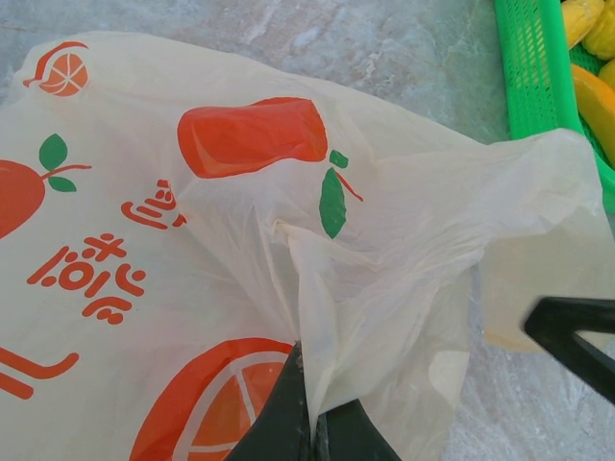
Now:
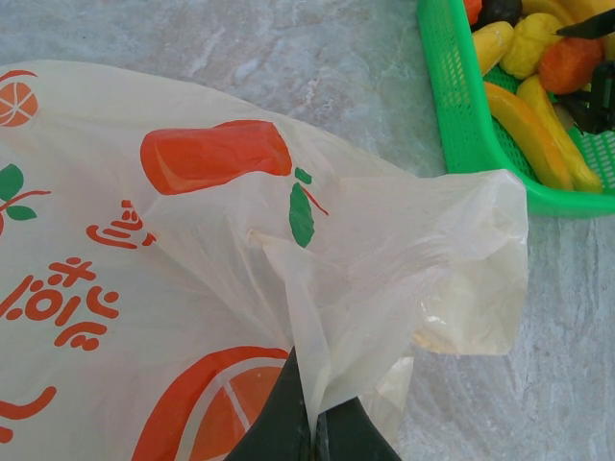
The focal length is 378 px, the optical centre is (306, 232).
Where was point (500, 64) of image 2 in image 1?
[582, 43]
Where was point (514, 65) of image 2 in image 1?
[599, 44]
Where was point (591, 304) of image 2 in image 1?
out of view
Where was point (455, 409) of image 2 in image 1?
[501, 412]
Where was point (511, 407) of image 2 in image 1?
[563, 417]
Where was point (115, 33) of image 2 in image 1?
out of view
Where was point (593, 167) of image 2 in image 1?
out of view
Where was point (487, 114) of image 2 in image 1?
[571, 97]
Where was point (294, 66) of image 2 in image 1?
[355, 37]
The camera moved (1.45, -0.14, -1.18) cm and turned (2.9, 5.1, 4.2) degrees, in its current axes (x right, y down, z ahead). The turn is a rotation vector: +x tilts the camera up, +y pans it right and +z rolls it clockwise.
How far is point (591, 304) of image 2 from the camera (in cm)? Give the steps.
Same point in image 1: out of view, so can't triangulate
Estimated depth ≈ 40.1 cm
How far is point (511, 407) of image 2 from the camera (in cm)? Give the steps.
Same point in image 1: (563, 417)
Lens distortion: small
With the camera's turn undone = (563, 417) rotated by (-2.9, -5.1, -4.2) degrees = (535, 412)
Disparity in x = 535 - 511 = 24 px
Pixels from centre = 535 - 306 = 229 px
Depth = (focal length × move right - pixels from centre × move ahead) / disparity = (378 × 1.45 - 229 × (-1.18)) / 24 = (548.1 - (-270.22)) / 24 = 818.32 / 24 = 34.1 cm
